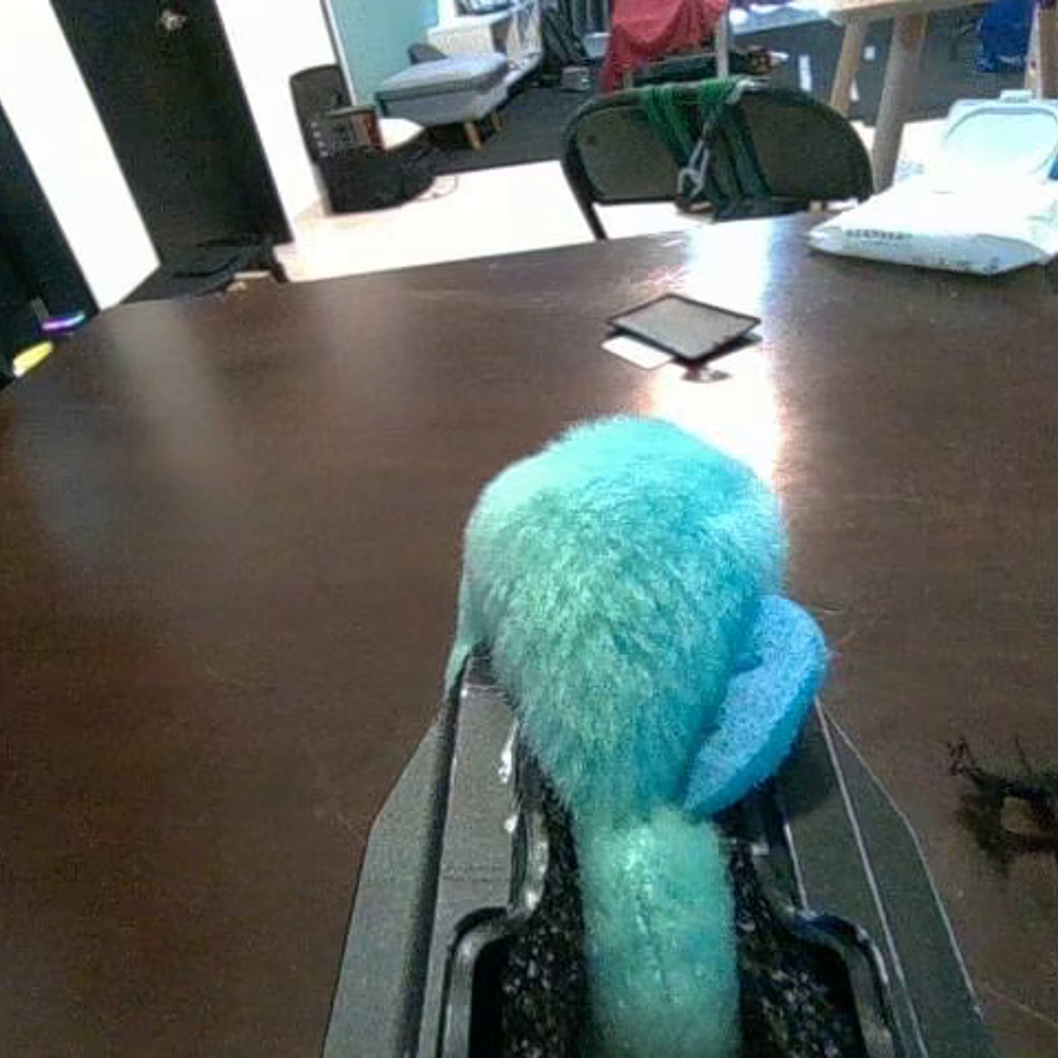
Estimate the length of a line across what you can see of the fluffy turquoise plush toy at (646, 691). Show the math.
Real span: about 4.9 cm
Endpoints: (560, 439), (735, 950)
Span in pixels = sqrt((735 - 560)^2 + (950 - 439)^2) = 540 px
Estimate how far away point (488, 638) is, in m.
0.084
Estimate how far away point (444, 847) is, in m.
0.072
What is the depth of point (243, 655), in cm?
39.0
